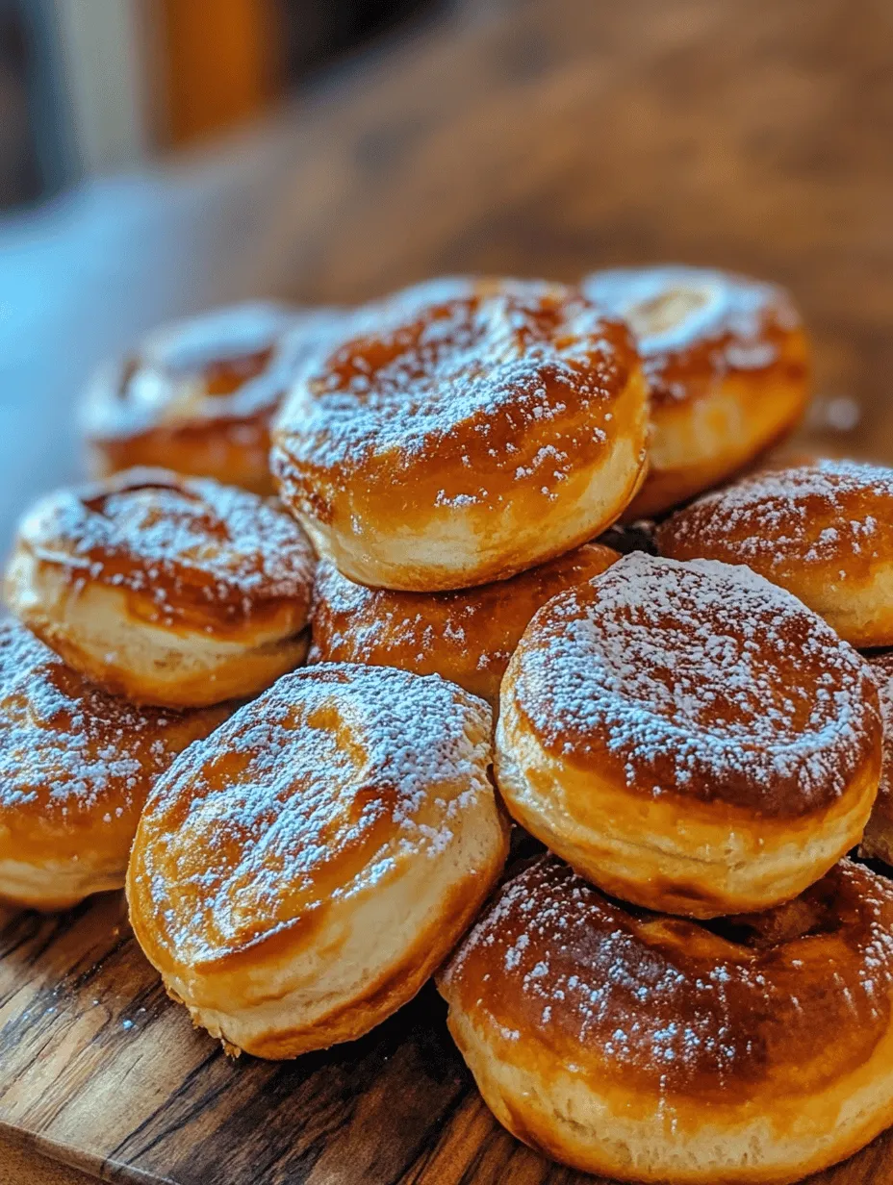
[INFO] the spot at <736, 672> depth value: 35.9 centimetres
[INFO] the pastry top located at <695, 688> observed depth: 35.6 centimetres
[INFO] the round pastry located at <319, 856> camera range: 34.8 centimetres
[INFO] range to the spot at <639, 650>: 36.5 centimetres
